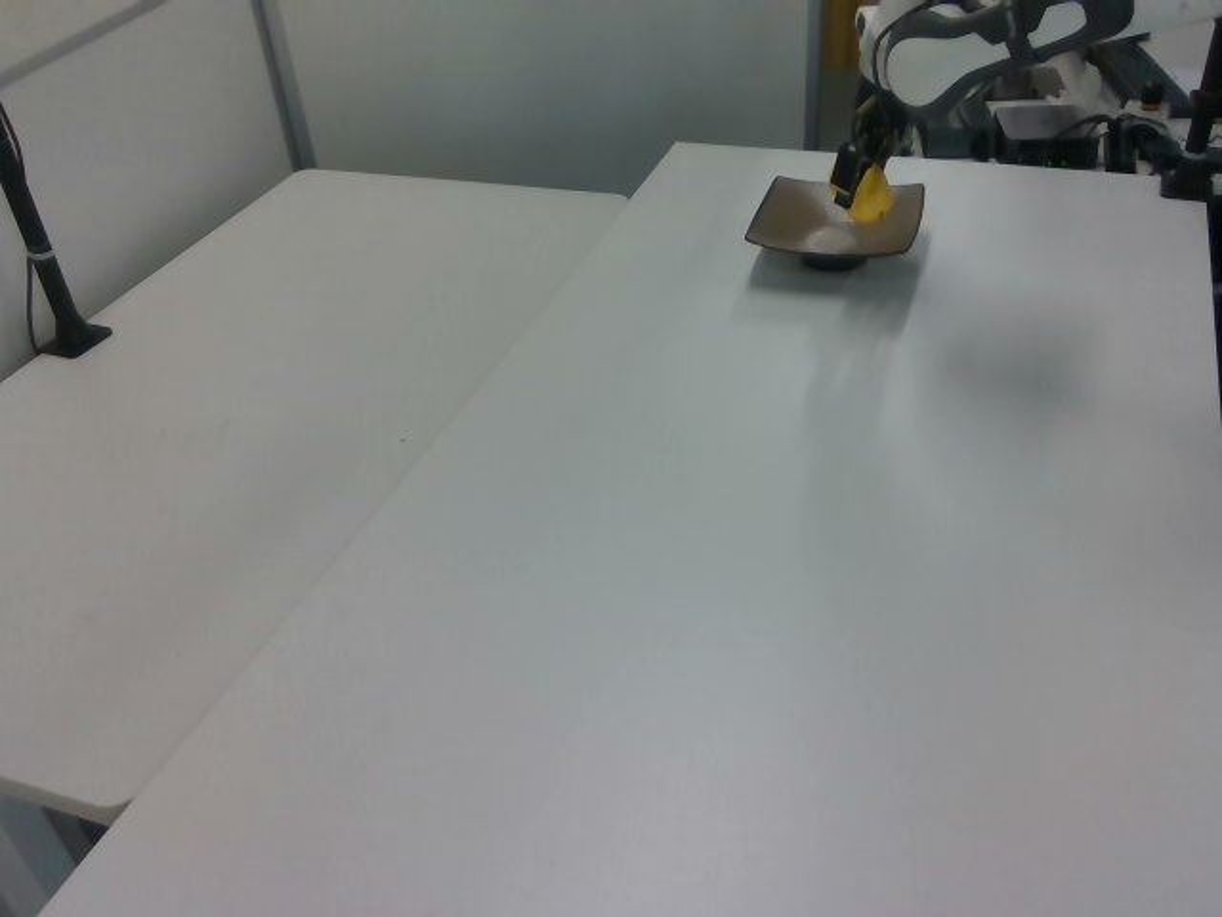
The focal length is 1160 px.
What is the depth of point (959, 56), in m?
1.104
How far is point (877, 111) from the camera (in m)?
1.327
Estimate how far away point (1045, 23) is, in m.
1.035
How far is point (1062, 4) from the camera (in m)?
1.018
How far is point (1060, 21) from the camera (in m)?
1.025
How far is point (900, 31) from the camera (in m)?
1.147
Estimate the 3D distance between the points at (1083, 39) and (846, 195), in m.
0.419
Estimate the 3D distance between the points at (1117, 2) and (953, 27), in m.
0.156
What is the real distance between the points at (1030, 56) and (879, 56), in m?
0.239
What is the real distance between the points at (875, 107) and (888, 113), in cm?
1.6
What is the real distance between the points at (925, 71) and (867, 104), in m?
0.201
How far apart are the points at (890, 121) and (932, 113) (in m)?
0.169
